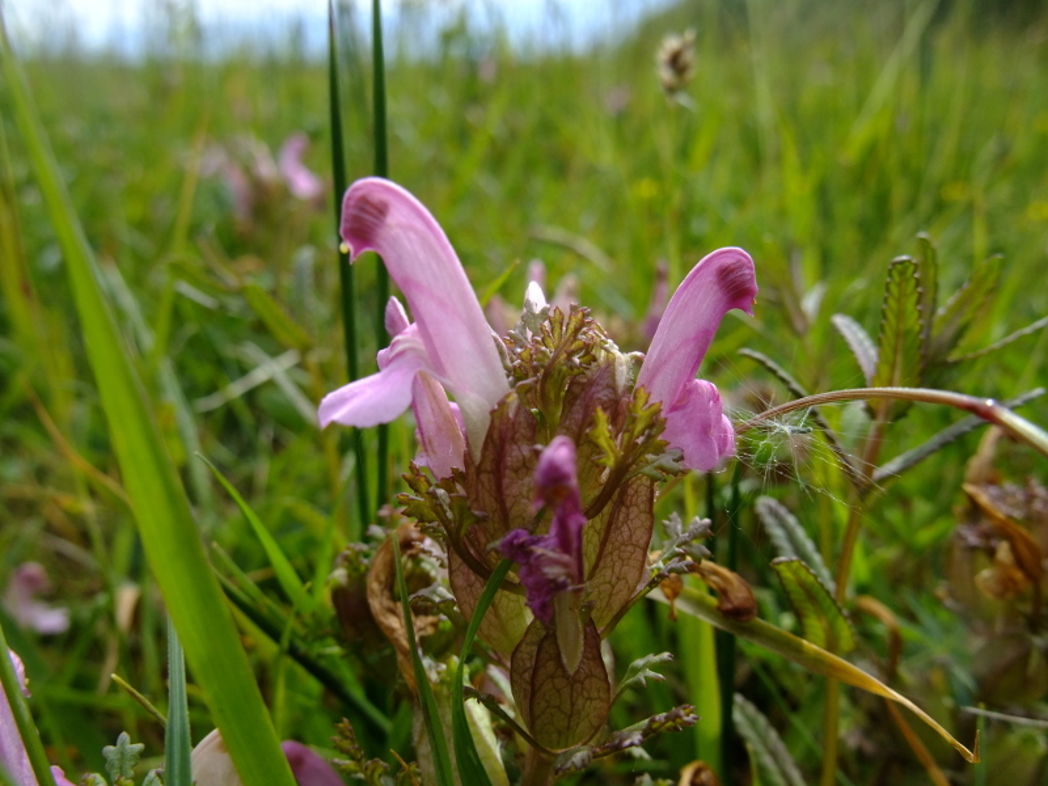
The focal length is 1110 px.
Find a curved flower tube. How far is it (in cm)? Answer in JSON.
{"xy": [432, 309], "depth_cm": 6.0}
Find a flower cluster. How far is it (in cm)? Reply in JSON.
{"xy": [536, 446], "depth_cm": 5.6}
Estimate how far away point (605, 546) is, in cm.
6.0
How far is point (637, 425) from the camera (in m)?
0.06
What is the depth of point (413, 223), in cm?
6.1
